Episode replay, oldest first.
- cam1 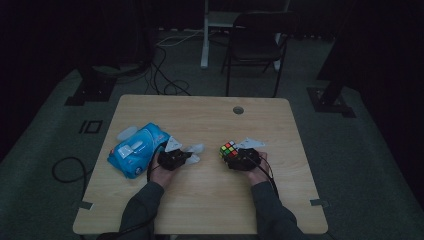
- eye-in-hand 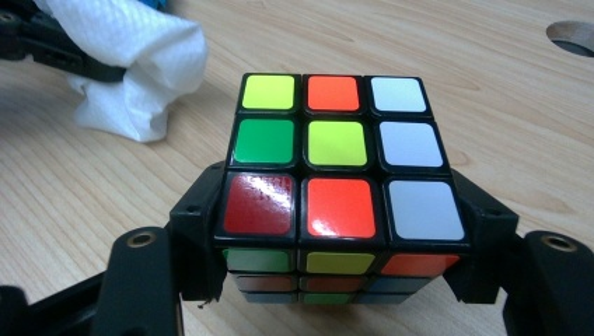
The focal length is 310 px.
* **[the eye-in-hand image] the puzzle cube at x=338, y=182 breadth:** 5.7 cm
